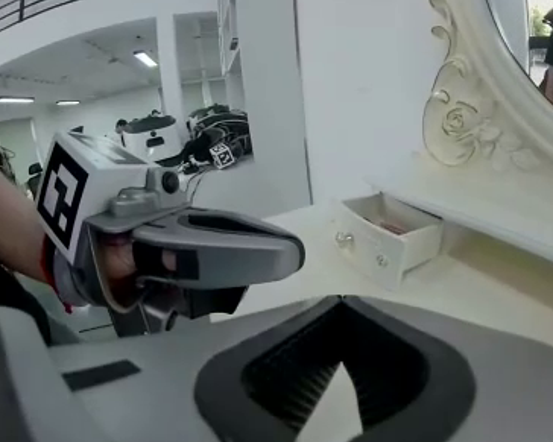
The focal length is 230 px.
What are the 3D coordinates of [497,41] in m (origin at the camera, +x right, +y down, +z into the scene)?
(0.272, -0.230, 0.149)

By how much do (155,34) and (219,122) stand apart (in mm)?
2497

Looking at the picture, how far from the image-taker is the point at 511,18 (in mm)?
126

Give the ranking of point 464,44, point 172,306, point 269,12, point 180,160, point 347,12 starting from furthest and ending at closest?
point 180,160 > point 269,12 > point 347,12 > point 464,44 > point 172,306

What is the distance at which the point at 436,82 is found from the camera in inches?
10.87

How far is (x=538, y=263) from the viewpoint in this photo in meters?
0.20

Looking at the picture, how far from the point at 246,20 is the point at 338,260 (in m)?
0.97

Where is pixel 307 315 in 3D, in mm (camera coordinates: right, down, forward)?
(12, 40, 98)

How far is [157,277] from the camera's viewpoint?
0.15 metres

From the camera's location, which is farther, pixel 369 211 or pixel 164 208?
pixel 369 211

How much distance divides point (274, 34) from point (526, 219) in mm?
1045

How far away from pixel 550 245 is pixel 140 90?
4.96m

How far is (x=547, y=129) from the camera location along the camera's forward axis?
0.433 ft

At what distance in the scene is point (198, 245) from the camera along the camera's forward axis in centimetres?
13.8

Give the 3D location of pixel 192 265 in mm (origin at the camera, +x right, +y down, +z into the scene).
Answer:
(-50, 26, 140)

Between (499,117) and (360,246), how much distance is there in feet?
0.90

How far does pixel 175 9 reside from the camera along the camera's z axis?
220.7cm

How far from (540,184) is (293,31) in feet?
3.38

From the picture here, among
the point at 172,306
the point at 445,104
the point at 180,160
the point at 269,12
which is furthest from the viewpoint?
the point at 180,160

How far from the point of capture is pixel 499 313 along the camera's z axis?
0.18m

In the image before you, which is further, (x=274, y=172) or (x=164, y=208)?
(x=274, y=172)

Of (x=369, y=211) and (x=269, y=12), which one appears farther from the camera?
(x=269, y=12)

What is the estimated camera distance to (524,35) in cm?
12.2
